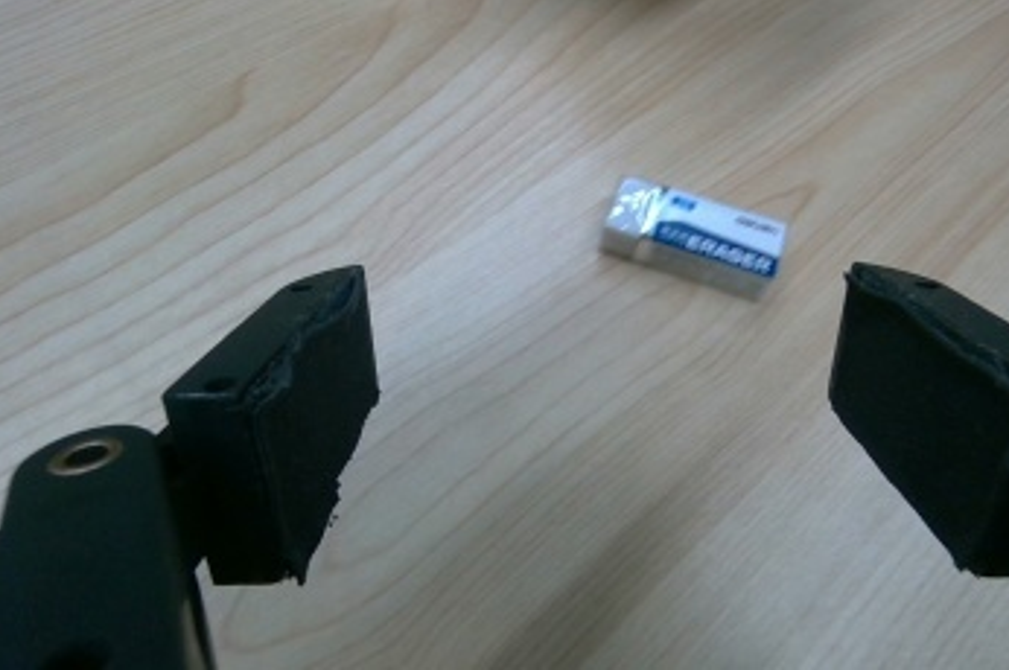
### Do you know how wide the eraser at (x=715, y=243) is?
roughly 2.0 centimetres

